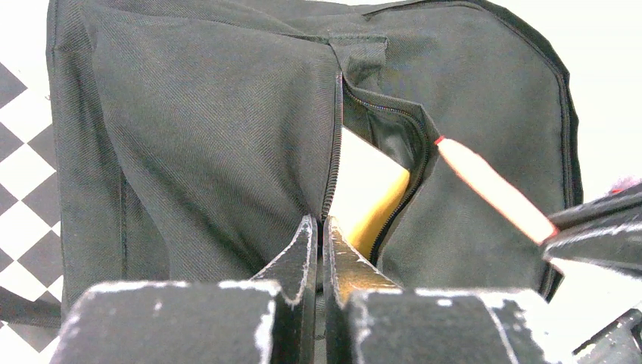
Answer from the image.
**Roughly how far is the surface at (469, 176) from the surface at (338, 239) in the actual scene?**
Approx. 8.9 cm.

**Is the surface at (322, 127) less than 20 cm away from where the picture was taken?**
Yep.

**Are the camera and the surface at (565, 304) separated by more than 20 cm?**
Yep.

**Judging from the image, how far is the surface at (216, 203) from the surface at (565, 304)?**
Approx. 41.4 cm.

